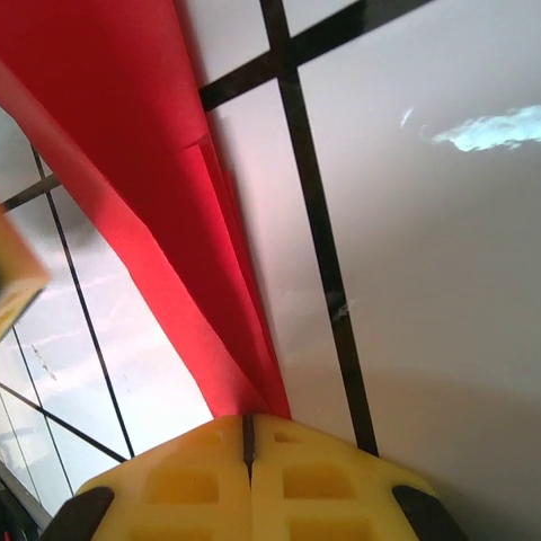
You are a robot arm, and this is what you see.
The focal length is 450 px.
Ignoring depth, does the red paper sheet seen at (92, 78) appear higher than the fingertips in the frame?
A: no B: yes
B
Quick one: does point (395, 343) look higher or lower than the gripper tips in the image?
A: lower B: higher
B
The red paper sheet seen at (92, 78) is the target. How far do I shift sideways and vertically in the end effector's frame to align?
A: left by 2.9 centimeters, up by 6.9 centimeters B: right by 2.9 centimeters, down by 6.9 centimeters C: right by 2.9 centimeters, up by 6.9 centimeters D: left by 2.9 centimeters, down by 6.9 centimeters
A
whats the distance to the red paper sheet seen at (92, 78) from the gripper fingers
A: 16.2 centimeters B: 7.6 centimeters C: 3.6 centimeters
B
